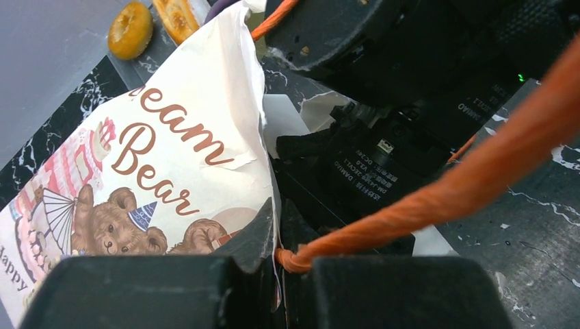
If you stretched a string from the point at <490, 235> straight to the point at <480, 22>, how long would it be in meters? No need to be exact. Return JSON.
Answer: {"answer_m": 0.21}
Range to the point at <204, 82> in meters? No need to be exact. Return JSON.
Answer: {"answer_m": 0.15}
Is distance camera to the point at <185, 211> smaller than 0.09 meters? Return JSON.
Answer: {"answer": false}
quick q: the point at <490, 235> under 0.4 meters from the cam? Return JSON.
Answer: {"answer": true}
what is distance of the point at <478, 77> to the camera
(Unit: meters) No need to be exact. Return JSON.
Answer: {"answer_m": 0.12}
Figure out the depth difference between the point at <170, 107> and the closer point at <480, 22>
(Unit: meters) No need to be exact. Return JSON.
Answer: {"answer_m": 0.07}
